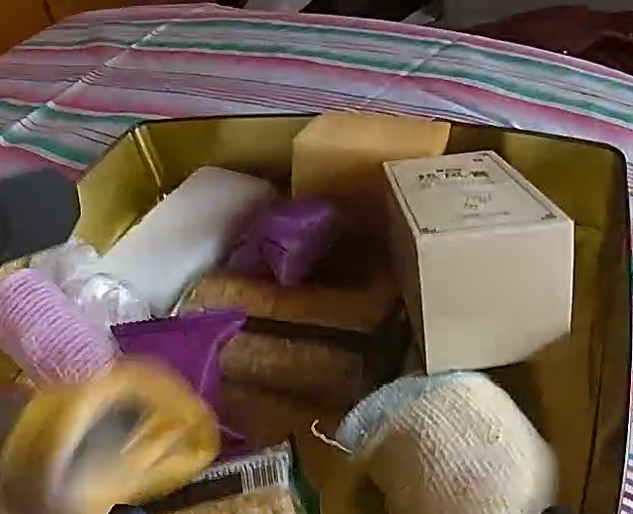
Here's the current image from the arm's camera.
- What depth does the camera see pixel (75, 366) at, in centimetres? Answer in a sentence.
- The distance between the lens and pixel (75, 366) is 22.9 cm.
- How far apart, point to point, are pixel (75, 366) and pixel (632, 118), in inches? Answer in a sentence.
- As the crow flies, pixel (75, 366) to pixel (632, 118) is 14.7 in.
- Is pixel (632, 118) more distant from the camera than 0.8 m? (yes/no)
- No
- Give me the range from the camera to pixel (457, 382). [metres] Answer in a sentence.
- Pixel (457, 382) lies at roughly 0.195 m from the camera.
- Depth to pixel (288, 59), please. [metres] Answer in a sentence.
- Pixel (288, 59) lies at roughly 0.501 m from the camera.
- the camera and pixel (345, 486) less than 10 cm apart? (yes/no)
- No
